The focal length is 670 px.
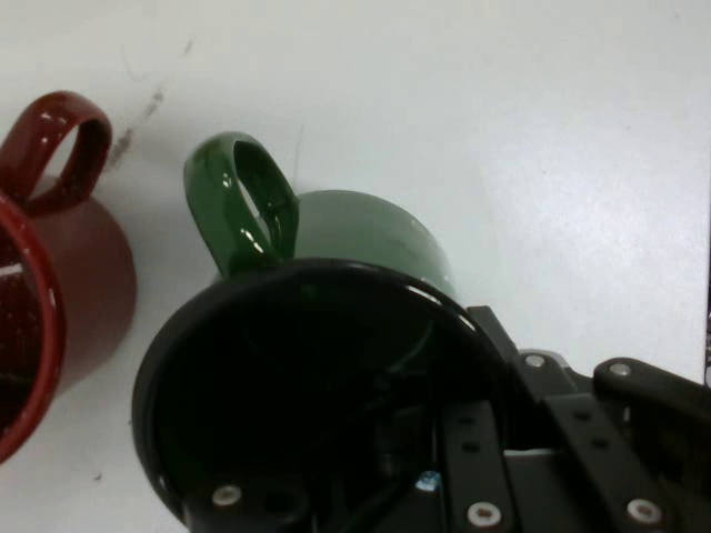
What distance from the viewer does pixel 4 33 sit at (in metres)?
0.266

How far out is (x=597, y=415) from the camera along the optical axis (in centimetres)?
11.9

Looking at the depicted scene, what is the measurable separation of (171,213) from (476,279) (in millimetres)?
129

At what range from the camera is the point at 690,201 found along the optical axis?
0.924ft

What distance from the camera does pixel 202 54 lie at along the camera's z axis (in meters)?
0.270

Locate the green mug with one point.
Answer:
(367, 238)

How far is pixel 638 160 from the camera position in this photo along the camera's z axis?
0.279m

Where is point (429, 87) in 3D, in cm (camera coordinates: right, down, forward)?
(3.0, -7.3, 27.4)

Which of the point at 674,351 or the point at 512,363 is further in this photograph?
the point at 674,351

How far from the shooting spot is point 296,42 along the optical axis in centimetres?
27.1

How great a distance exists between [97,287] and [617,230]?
0.670ft

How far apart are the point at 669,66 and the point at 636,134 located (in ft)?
0.099

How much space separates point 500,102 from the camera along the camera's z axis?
276 mm

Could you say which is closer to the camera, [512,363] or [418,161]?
[512,363]

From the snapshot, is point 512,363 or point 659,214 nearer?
point 512,363

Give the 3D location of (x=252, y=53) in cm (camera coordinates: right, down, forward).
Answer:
(-4.1, -8.5, 27.1)

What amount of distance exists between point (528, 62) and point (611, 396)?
0.172 m

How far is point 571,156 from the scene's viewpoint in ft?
0.914
